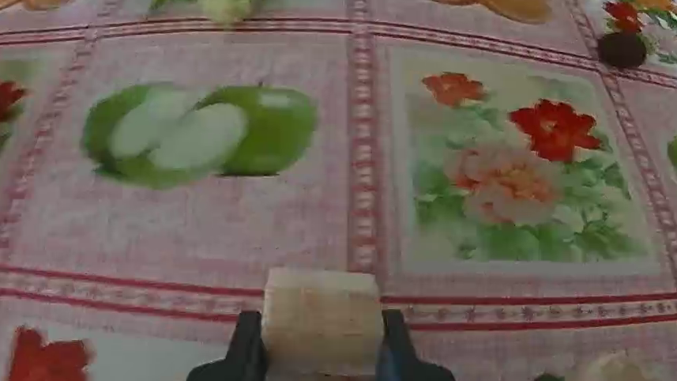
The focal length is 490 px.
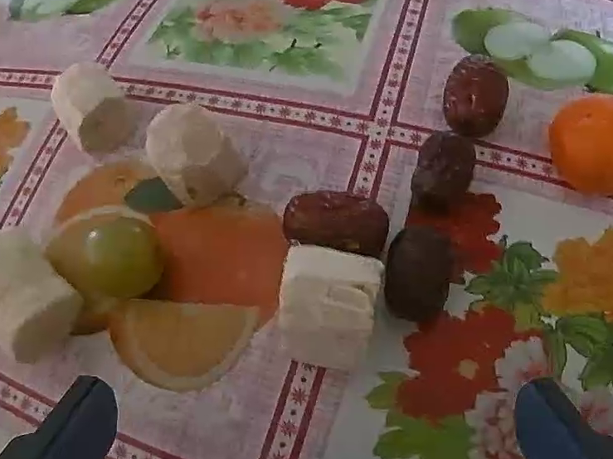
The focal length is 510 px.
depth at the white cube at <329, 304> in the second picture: 0.11 m
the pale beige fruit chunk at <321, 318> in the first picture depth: 0.11 m
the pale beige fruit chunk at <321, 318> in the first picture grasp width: 0.03 m
